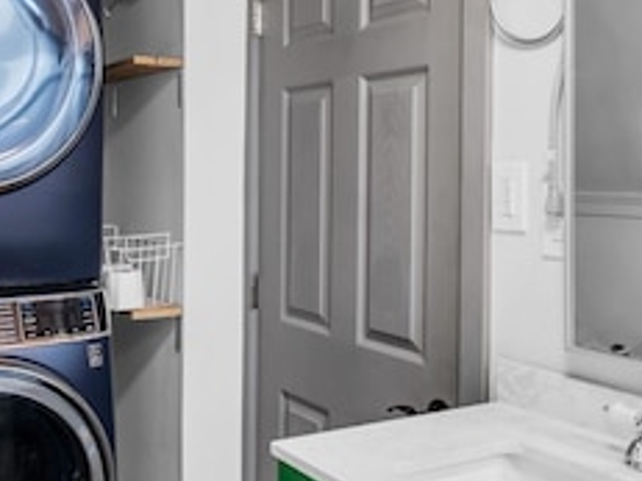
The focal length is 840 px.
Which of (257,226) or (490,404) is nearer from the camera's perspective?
(490,404)

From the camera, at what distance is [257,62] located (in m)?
2.44

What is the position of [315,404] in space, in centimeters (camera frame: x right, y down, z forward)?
(-3, 43, 233)

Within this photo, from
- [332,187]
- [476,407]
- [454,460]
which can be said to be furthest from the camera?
[332,187]

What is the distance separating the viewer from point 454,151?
6.14ft

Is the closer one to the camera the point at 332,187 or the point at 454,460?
the point at 454,460

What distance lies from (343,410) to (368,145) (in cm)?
68

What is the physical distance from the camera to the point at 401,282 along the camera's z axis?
205 centimetres

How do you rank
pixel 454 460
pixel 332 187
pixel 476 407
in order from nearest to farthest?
pixel 454 460, pixel 476 407, pixel 332 187

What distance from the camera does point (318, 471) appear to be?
1.43 metres

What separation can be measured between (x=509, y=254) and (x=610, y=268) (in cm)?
20

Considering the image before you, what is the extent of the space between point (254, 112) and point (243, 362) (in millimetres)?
751

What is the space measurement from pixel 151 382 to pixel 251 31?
112 cm

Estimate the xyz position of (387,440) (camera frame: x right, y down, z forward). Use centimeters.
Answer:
(11, 35, 157)

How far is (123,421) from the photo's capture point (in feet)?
9.23

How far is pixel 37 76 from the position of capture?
198 cm

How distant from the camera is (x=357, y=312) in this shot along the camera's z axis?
2.17 meters

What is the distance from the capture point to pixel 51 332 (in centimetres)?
202

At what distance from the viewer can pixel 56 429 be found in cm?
205

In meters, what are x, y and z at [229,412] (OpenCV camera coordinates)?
(-0.28, 0.50, 2.55)

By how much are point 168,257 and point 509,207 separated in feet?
3.52

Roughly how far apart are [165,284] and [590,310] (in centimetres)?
125
